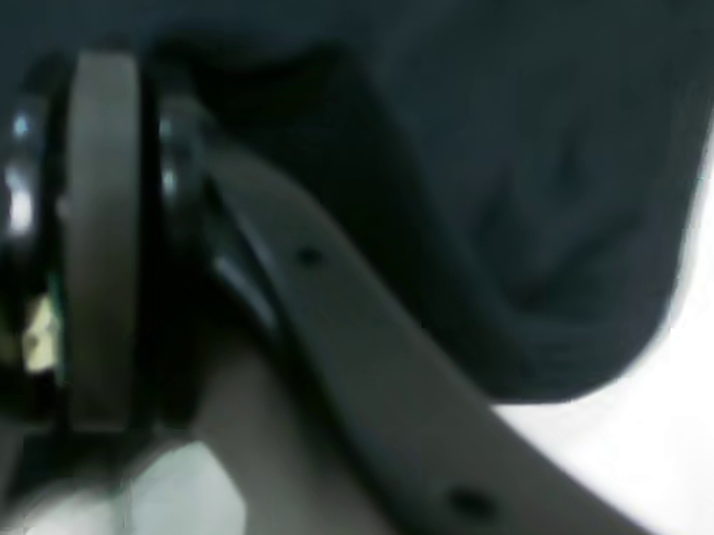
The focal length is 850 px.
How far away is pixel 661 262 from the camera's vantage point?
229mm

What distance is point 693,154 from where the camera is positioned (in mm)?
230

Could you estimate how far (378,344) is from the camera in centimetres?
7.5

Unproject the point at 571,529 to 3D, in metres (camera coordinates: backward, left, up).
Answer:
(-0.062, -0.013, -0.017)

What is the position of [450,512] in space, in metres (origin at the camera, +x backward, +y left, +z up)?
(-0.061, -0.005, -0.016)

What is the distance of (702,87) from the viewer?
0.231 m

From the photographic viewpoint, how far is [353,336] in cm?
7.5

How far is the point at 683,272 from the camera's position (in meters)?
0.230

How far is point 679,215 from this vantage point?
0.230 m

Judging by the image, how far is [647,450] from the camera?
0.745 feet

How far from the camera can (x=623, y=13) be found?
23.1 cm
